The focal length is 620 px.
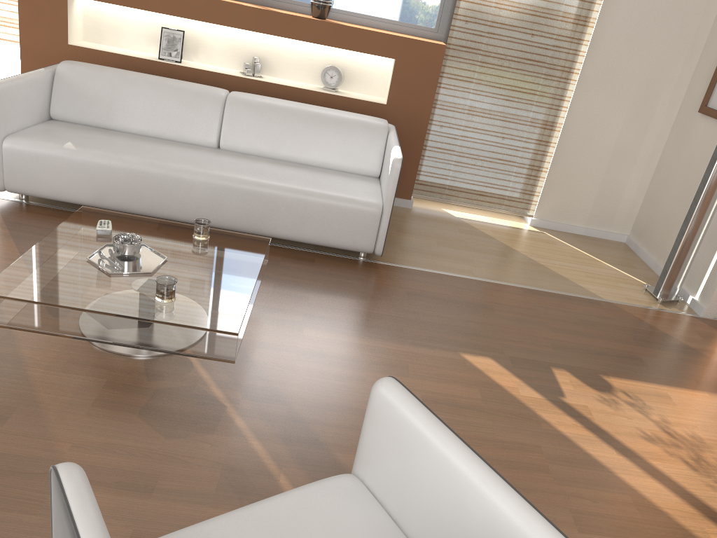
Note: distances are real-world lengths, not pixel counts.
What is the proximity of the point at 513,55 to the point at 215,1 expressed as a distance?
6.86 ft

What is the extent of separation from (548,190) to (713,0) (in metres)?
1.66

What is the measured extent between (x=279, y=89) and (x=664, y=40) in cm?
273

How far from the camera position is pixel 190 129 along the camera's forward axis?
12.8 ft

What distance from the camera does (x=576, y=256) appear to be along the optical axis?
448 cm

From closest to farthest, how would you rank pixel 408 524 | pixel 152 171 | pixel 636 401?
pixel 408 524, pixel 636 401, pixel 152 171

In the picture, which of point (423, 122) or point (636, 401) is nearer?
point (636, 401)

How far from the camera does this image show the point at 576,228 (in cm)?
494

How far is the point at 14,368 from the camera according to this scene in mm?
2263

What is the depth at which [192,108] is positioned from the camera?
3893mm

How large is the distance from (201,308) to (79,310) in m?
0.41

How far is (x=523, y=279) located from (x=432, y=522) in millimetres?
2747

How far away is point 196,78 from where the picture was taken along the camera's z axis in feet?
14.4

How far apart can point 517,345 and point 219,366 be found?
1497mm

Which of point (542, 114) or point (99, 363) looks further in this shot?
point (542, 114)

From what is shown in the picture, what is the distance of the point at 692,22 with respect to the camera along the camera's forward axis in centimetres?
432

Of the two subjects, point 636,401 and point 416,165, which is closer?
point 636,401

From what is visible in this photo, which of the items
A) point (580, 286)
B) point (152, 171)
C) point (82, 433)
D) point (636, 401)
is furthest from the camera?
point (580, 286)

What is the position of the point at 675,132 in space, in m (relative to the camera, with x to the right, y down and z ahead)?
(2.33, -1.00, 4.56)

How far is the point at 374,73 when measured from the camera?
460 cm

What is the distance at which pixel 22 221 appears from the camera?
336 centimetres

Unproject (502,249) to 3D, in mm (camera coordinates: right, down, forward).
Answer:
(1004, -139, 4332)

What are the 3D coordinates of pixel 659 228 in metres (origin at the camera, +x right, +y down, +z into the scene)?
(2.21, -0.30, 4.56)
